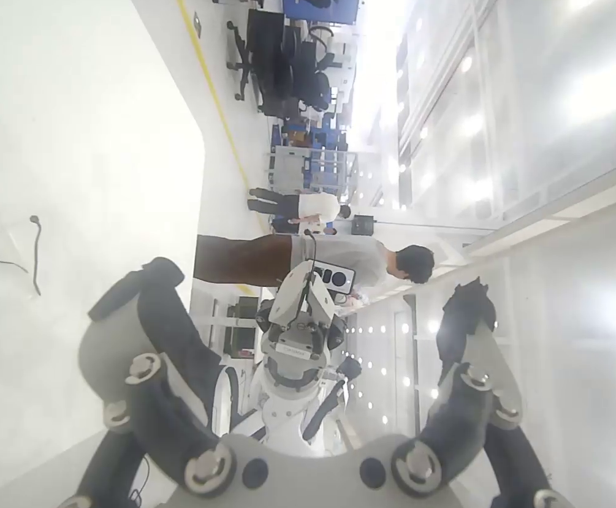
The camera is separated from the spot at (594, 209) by 11.9 feet.
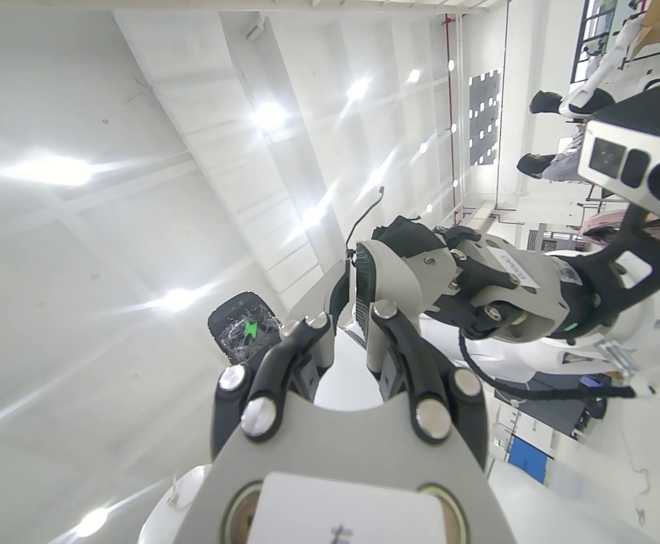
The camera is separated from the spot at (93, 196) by 6.0 feet.
